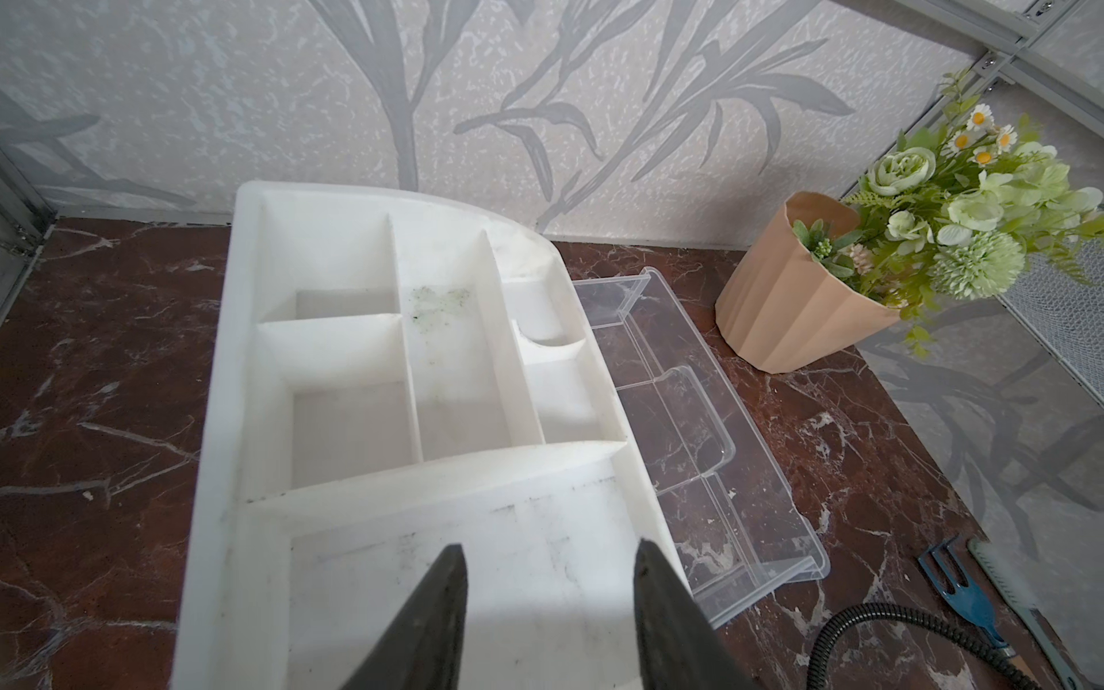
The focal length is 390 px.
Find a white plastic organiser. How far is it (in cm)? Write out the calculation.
Pixel: (503, 458)
Edges: (204, 430), (653, 488)
Span in the image = sqrt((653 - 204)^2 + (488 - 430)^2) = 453 px
Actual span ≈ 18.2 cm
Depth = focal length * actual span / span in the image = 390 * 18.2 / 453 = 15.7 cm
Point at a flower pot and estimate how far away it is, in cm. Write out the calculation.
Pixel: (791, 314)
Edges: (767, 225), (825, 355)
Span in the image = sqrt((825 - 767)^2 + (355 - 225)^2) = 142 px
Actual span ≈ 18.3 cm
Depth = focal length * actual span / span in the image = 390 * 18.3 / 142 = 50.3 cm
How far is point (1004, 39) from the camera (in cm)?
53.1
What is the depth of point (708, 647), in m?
0.063
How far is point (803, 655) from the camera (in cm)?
39.6
